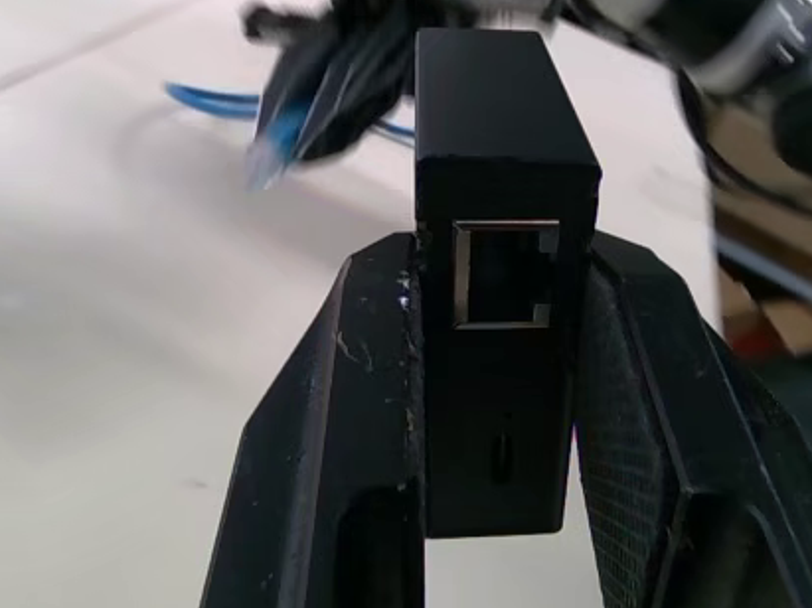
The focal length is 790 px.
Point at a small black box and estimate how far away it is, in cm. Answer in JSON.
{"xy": [506, 160], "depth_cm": 8.1}
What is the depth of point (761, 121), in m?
0.318
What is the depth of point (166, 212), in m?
0.334
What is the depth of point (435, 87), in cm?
9.8
